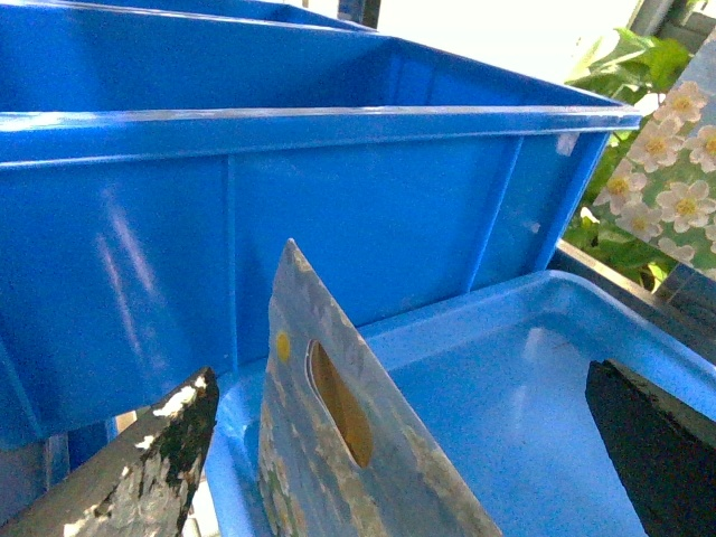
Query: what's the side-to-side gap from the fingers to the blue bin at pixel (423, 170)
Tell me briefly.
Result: Looks like 2.6 centimetres right.
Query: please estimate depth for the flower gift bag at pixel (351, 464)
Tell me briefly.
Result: Approximately 12.9 centimetres.
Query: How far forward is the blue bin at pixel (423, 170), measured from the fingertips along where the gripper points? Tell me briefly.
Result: Approx. 18.9 centimetres.
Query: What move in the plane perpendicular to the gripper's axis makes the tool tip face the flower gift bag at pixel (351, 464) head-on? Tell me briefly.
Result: Correction is 1.3 centimetres left and 4.1 centimetres down.
